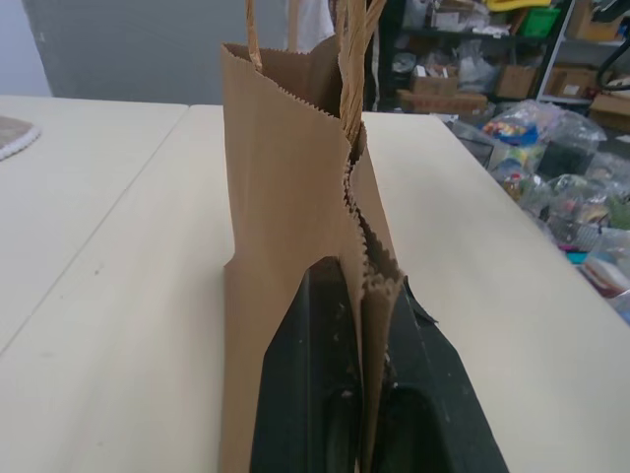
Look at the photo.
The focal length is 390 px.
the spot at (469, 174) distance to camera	0.449m
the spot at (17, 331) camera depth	0.233m
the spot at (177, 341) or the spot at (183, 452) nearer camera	the spot at (183, 452)
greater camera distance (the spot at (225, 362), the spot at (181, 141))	the spot at (181, 141)
